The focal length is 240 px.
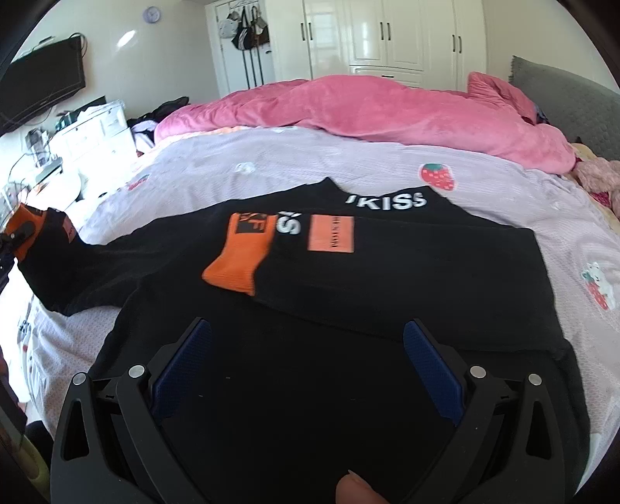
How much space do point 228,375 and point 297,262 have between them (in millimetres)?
109

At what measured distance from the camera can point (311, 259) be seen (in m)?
0.209

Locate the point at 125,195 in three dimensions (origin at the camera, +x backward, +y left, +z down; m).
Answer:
(-0.381, 0.385, -0.126)

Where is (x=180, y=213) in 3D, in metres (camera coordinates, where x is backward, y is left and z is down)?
(-0.302, 0.182, -0.059)

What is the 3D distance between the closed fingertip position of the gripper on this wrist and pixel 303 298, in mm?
43

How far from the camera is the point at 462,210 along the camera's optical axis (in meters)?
0.245

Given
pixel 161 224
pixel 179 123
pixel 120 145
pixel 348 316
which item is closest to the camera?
pixel 348 316

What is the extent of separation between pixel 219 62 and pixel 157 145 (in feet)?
9.317

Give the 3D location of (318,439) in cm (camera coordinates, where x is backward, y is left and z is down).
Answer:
(-10.3, -0.6, 10.3)

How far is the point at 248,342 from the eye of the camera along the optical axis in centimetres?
15.6

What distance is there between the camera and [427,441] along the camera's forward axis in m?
0.092

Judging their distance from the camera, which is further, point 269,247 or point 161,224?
point 161,224

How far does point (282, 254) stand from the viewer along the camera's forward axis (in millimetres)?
213

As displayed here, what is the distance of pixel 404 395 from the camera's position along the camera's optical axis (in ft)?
0.389

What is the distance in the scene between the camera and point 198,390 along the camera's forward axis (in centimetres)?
12.6

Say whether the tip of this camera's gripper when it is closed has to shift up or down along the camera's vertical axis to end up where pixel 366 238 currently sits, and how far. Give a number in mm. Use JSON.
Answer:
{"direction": "up", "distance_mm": 52}

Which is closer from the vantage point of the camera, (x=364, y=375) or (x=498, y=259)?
(x=364, y=375)

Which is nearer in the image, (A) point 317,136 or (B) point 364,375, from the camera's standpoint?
(B) point 364,375

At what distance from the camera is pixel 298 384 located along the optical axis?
133 millimetres

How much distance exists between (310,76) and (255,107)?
2050mm

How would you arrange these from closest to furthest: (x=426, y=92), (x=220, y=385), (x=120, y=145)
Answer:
(x=220, y=385) → (x=426, y=92) → (x=120, y=145)

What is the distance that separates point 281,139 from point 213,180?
183 millimetres

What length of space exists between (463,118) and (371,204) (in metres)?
0.323

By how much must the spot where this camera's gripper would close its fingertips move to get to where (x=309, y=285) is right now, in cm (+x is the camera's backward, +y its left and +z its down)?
(-5.0, 0.0, -1.3)

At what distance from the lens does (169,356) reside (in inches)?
2.87

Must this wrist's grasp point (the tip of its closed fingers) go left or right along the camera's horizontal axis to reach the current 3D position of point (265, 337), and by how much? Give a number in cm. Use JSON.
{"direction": "left", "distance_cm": 3.1}

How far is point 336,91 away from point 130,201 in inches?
20.10
